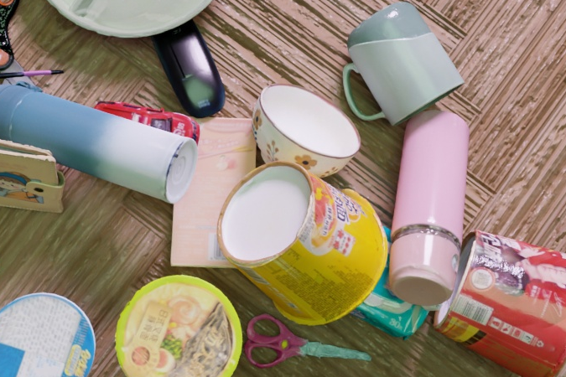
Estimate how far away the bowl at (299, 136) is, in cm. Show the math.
Edge pixels: (253, 132), (358, 132)
Actual size parallel to the image plane ≈ 10.7 cm
Size in the image = 358 - 253 = 105 px
Focal length ≈ 770 px
Depth = focal length × actual size / size in the image = 770 × 10.7 / 105 = 78.5 cm
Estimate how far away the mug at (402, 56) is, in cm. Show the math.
Edge pixels: (345, 99), (438, 40)
Actual size parallel to the image plane ≈ 11.5 cm
Size in the image = √((438 - 345)² + (99 - 40)²) = 110 px
Depth = focal length × actual size / size in the image = 770 × 11.5 / 110 = 80.5 cm
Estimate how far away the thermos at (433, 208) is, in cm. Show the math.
Edge pixels: (434, 109), (422, 306)
Actual size parallel to the image plane ≈ 19.3 cm
Size in the image = √((434 - 422)² + (306 - 109)²) = 197 px
Depth = focal length × actual size / size in the image = 770 × 19.3 / 197 = 75.4 cm
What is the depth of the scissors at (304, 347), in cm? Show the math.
Edge pixels: (256, 315), (369, 360)
Actual size parallel to the image plane ≈ 12.5 cm
Size in the image = √((369 - 256)² + (360 - 315)²) = 122 px
Depth = focal length × actual size / size in the image = 770 × 12.5 / 122 = 78.9 cm
